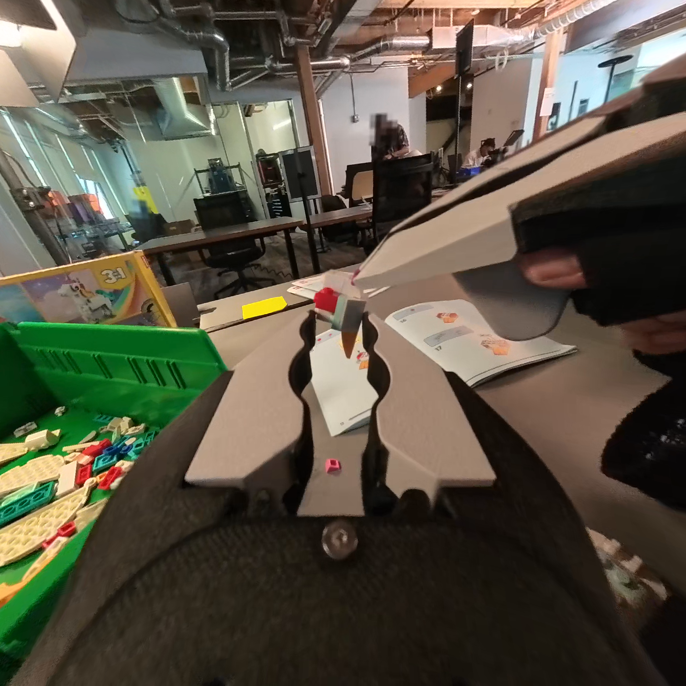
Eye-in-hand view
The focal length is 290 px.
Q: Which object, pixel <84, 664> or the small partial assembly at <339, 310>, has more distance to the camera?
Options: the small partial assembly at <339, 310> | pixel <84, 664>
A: the small partial assembly at <339, 310>
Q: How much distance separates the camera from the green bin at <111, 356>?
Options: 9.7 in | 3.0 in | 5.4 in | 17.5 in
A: 9.7 in
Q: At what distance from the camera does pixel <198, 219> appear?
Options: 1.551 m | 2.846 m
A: 2.846 m
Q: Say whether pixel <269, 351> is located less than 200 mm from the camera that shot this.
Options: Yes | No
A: Yes
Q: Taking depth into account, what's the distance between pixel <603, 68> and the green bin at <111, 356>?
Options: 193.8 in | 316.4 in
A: 316.4 in
